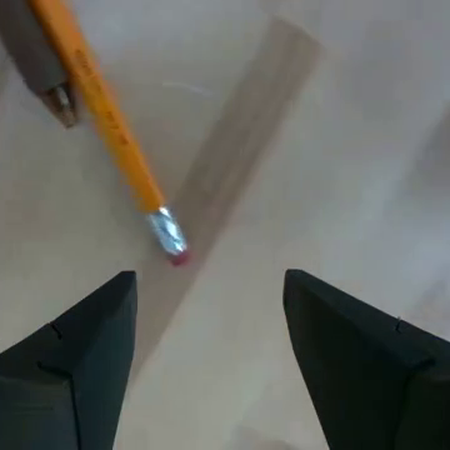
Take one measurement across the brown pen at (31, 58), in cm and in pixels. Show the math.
True size ≈ 1.1 cm
Edges: (17, 67), (53, 46)
Apparent size = √((53 - 17)² + (67 - 46)²) = 42 px
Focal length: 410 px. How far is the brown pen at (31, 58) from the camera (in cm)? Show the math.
Distance from the camera = focal length · true size / apparent size = 410 · 1.1 / 42 = 10.7 cm
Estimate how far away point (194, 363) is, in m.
0.143
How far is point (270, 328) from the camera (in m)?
0.143
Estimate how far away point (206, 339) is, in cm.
14.1
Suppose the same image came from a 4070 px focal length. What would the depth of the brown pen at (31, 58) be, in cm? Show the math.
Distance from the camera = focal length · true size / apparent size = 4070 · 1.1 / 42 = 106.6 cm
